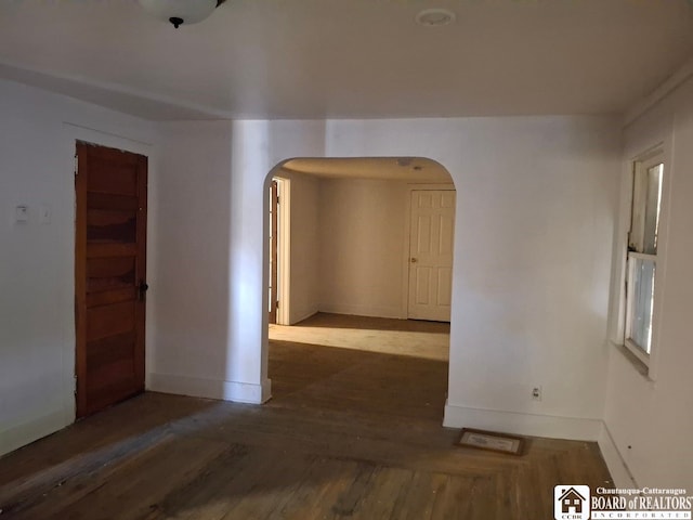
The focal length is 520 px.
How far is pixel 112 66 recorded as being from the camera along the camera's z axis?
2.67 metres

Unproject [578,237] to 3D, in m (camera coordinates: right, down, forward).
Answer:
(1.55, -0.15, 3.46)

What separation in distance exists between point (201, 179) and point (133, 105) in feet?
2.54

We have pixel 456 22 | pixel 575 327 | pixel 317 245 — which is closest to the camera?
pixel 456 22

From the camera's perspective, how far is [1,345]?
9.99ft

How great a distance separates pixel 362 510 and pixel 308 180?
18.5 feet

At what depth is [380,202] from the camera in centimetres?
790

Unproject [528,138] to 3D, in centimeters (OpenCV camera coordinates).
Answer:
(123, -82, 350)

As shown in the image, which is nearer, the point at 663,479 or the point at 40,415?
the point at 663,479

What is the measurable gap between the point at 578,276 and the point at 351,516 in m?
2.12

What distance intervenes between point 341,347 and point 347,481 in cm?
311

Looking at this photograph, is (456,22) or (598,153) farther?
(598,153)

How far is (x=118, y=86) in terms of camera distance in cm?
305

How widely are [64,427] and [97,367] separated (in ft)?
1.52

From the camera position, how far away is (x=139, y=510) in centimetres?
256

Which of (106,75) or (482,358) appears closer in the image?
(106,75)

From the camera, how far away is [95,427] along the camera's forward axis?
353cm

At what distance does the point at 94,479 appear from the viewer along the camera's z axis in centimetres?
285

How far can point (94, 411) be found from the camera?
12.3 feet

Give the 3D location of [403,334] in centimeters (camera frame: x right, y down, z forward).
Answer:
(74, 97, 676)

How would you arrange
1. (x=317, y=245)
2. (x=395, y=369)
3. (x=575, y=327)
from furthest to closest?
(x=317, y=245) → (x=395, y=369) → (x=575, y=327)

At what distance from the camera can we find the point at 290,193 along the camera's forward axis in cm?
710

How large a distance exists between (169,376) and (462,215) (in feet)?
8.88
